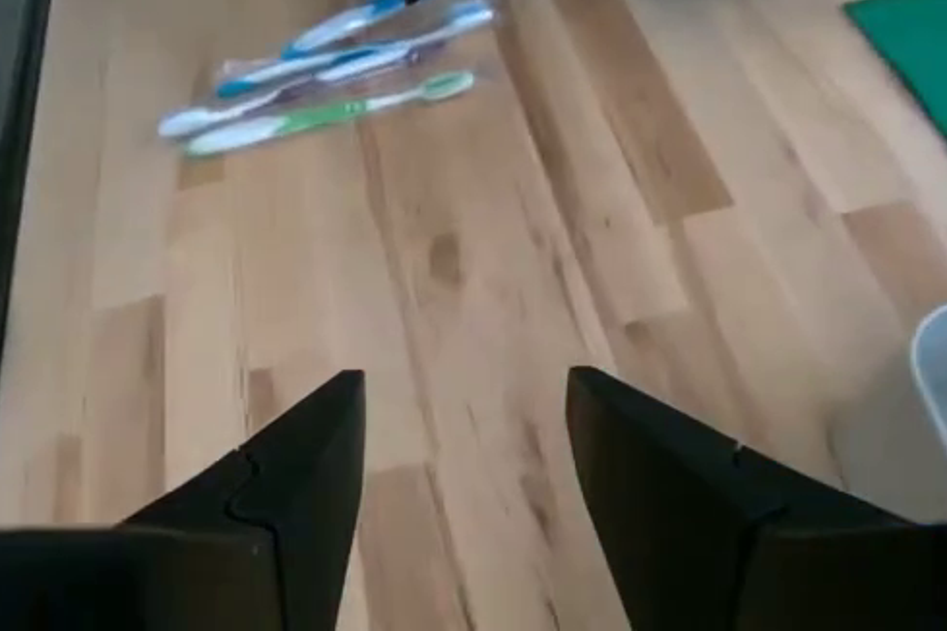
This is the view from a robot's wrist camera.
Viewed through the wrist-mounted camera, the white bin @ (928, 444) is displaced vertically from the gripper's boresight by 0.060m down.
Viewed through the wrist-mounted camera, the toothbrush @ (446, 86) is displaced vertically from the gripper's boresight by 0.033m up.
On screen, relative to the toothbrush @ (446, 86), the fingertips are lower.
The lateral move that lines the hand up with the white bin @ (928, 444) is 0.149m right.
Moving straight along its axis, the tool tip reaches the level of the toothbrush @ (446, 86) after 0.310m.
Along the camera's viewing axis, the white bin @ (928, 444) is 0.193m out.
